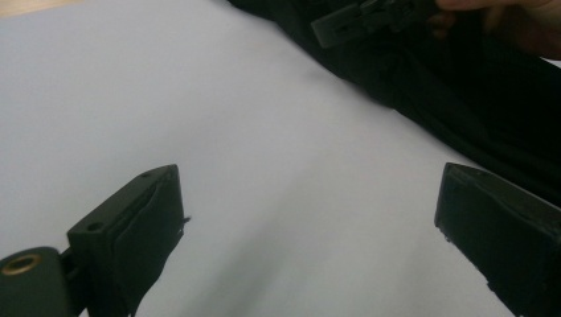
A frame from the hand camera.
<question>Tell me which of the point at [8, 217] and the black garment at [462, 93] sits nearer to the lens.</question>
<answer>The point at [8, 217] is closer to the camera.</answer>
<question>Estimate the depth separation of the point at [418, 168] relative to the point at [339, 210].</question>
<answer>The gap is 3.0 cm.</answer>
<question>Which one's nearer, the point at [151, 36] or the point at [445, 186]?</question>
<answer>The point at [445, 186] is the nearer one.</answer>
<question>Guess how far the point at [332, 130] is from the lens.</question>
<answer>About 21.9 cm from the camera.</answer>
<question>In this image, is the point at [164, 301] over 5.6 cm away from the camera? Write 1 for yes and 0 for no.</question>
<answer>1</answer>
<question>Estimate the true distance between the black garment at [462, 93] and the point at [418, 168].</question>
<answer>~9.9 cm</answer>
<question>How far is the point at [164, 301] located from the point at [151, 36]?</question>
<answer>About 23.0 cm.</answer>
